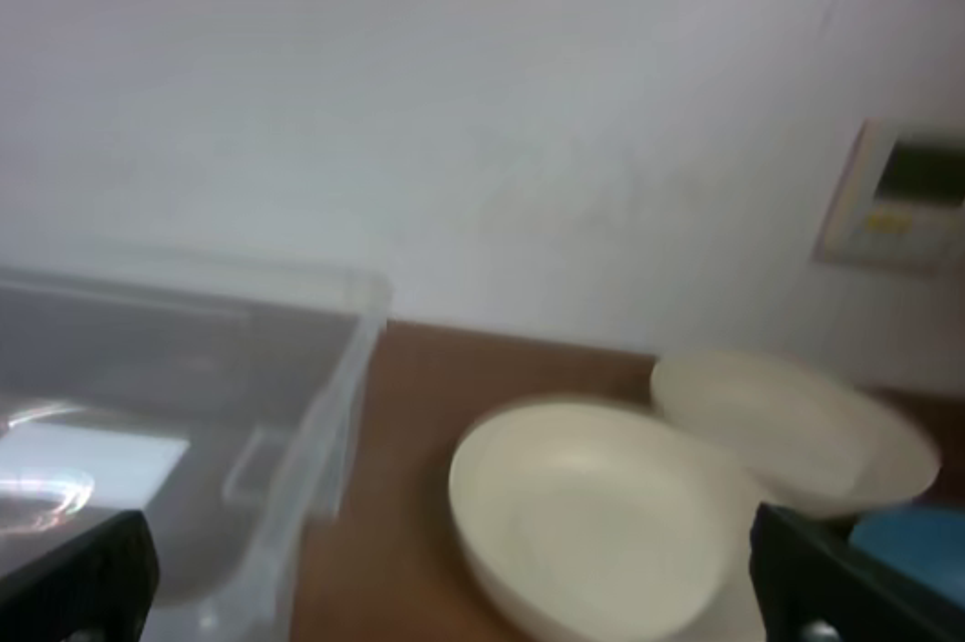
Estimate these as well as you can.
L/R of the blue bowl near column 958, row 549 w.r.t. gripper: right
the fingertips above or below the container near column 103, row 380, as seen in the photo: below
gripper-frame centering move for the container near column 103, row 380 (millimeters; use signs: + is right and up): (-249, -144)
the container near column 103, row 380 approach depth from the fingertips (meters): 0.303
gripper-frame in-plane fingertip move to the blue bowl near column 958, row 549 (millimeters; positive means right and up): (314, -201)
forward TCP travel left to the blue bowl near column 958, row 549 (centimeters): 19.8
